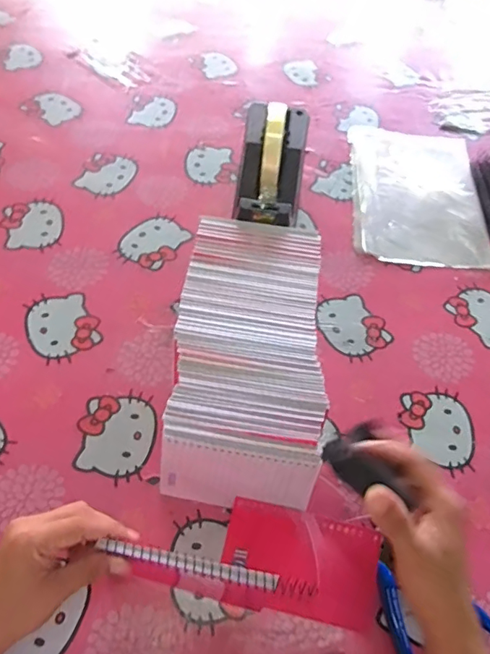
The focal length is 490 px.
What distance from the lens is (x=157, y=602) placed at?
1.316ft

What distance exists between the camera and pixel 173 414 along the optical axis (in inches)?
16.17

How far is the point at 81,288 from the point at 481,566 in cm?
49.1

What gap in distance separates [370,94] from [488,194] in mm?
275

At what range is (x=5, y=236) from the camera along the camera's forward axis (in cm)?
59.8

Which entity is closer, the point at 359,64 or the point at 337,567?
the point at 337,567

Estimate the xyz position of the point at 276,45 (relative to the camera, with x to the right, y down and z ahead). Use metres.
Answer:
(0.058, -0.519, 0.904)

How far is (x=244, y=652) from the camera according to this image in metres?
0.389

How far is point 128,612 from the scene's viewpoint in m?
0.396

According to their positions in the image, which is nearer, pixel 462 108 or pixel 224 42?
pixel 462 108

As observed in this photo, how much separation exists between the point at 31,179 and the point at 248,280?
14.08 inches

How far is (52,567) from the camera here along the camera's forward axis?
1.105ft

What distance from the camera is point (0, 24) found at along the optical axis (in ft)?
2.844

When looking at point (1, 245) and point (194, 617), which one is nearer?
point (194, 617)

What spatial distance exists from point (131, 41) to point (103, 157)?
1.048ft

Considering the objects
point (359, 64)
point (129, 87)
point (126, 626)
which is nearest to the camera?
point (126, 626)

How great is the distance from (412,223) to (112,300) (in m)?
0.397

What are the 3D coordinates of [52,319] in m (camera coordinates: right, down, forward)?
(-0.212, -0.008, 0.540)

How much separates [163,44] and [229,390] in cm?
71.3

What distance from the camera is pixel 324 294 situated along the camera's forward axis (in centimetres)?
58.1

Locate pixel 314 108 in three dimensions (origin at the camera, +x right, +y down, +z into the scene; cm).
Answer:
(11.1, -34.7, 77.7)

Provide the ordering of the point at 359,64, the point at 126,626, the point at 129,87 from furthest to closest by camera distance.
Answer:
the point at 359,64
the point at 129,87
the point at 126,626

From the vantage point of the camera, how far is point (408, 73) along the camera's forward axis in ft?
2.814
